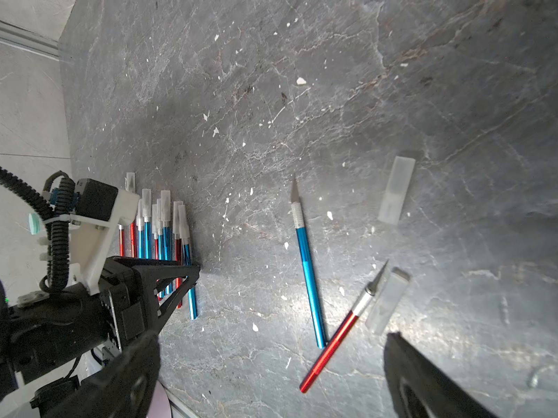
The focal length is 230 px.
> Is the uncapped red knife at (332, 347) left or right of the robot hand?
right
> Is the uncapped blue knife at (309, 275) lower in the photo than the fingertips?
no
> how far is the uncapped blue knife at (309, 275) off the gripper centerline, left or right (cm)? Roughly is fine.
right 3
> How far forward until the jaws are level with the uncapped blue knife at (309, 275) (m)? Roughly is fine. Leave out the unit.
0.09
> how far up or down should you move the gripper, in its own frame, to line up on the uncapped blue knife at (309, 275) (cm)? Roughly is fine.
down 5
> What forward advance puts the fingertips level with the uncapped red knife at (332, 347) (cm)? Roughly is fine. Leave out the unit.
6
